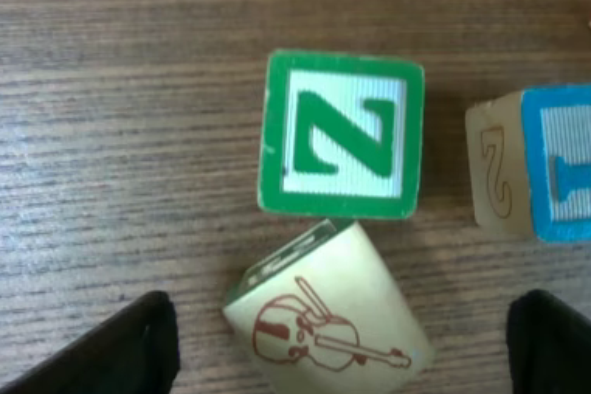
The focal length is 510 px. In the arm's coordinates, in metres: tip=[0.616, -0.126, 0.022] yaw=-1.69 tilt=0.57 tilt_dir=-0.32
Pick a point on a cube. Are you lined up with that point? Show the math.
Cube: pixel (565, 162)
Where the gripper would land: (346, 315)
Error right in the picture ≈ 0.043 m
Error up in the picture ≈ 0.029 m
Picture right, in the arm's axes = (cos(yaw), sin(yaw)) = (cos(-1.69), sin(-1.69)) = (-0.119, -0.993)
Picture up, in the arm's axes = (-sin(yaw), cos(yaw)) = (0.993, -0.119)
Move = error right × picture right + error up × picture up = 0.043 × (-0.119, -0.993) + 0.029 × (0.993, -0.119) = (0.024, -0.046) m
Goal = tip + move = (0.616, -0.126) + (0.024, -0.046) = (0.640, -0.172) m
Length of the move = √(0.024² + (-0.046)²) = 0.052 m
Lined up (within 0.02 m)? 0.052 ≥ 0.02, so no
